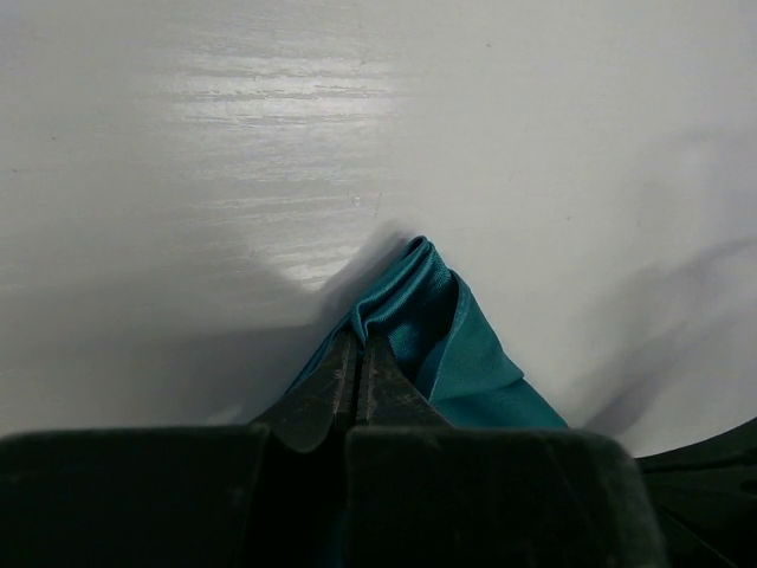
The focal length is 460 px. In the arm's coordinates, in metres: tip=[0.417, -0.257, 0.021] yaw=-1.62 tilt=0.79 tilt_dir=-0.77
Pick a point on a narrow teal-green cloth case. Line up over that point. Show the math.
Narrow teal-green cloth case: at (419, 304)
Going straight down, the gripper lands at: (351, 332)
Offset right in the picture ≈ 0.028 m
Offset up in the picture ≈ 0.004 m
Picture right, in the arm's axes = (cos(yaw), sin(yaw)) = (cos(-1.62), sin(-1.62)) = (-0.049, -0.999)
Picture up, in the arm's axes = (-sin(yaw), cos(yaw)) = (0.999, -0.049)
Move = offset right * picture right + offset up * picture up = 0.028 * (-0.049, -0.999) + 0.004 * (0.999, -0.049) = (0.003, -0.028) m
Goal = tip + move = (0.417, -0.257) + (0.003, -0.028) = (0.420, -0.285) m
Distance to move = sqrt(0.003^2 + (-0.028)^2) = 0.028 m
Lined up before the move (within 0.02 m)? 0.028 >= 0.02, so no
